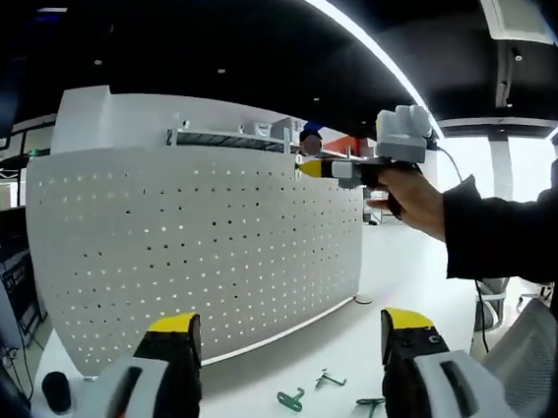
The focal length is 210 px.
[request] What's the range from the camera to pixel (x=127, y=250), in cm?
[reply] 22.7 centimetres
[request] What distance is pixel (x=315, y=49) from the camera at, in cm?
[reply] 202.4 centimetres
[request] Depth reading at pixel (x=201, y=303), in cm?
[reply] 29.0 centimetres
[request] Pick the nearer of pixel (x=348, y=340) and pixel (x=132, y=329).
[reply] pixel (x=132, y=329)
[request] depth from camera for pixel (x=278, y=331)
I need it in cm.
[reply] 38.2 centimetres
